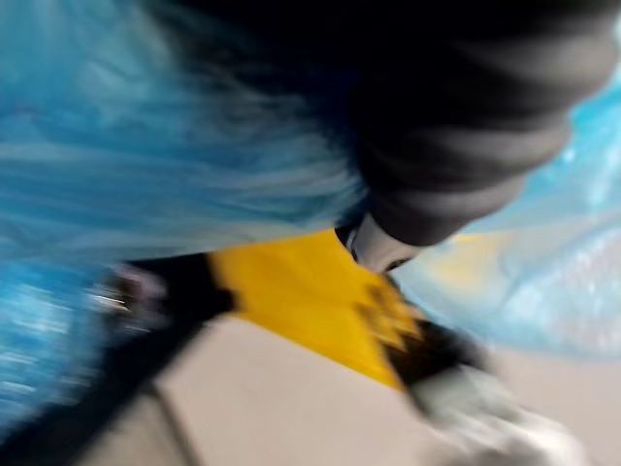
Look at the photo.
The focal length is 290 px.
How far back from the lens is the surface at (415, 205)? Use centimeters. It's about 6.4 cm away.
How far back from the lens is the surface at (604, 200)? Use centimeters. It's about 22.5 cm away.
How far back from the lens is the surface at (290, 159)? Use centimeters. It's about 8.2 cm away.
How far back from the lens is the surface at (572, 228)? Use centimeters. It's about 24.9 cm away.
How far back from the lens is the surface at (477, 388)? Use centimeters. It's about 15.6 cm away.
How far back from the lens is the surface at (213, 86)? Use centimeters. It's about 7.7 cm away.
